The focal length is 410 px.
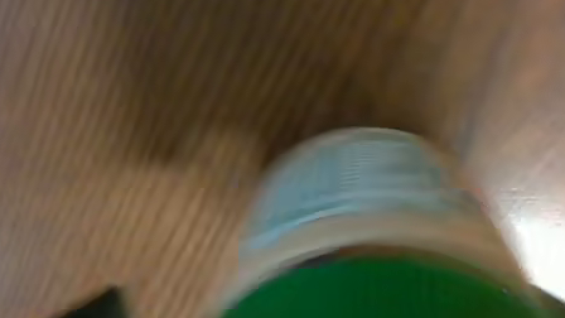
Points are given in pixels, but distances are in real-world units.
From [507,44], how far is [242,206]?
93 millimetres

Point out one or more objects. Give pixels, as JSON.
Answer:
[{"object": "green-lidded jar", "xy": [357, 242]}]

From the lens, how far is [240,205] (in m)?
0.137

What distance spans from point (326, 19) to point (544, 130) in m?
0.069

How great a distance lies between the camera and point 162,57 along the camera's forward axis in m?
0.133

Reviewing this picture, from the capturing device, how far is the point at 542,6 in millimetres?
104

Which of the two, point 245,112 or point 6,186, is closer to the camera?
point 245,112

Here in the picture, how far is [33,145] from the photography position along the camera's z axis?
15.1 centimetres

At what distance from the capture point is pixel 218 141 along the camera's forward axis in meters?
0.134

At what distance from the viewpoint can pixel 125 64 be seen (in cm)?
13.6

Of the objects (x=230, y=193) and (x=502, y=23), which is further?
(x=230, y=193)

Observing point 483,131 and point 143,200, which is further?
point 143,200

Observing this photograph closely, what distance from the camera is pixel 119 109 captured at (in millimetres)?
140

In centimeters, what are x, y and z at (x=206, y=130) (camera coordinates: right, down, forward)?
(-2.4, -0.9, 13.5)

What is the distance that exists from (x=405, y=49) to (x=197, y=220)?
0.284ft

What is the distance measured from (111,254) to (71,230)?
0.017 m

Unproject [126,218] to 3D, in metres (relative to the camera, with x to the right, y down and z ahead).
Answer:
(-0.055, 0.021, 0.148)

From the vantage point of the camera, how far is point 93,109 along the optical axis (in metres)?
0.142
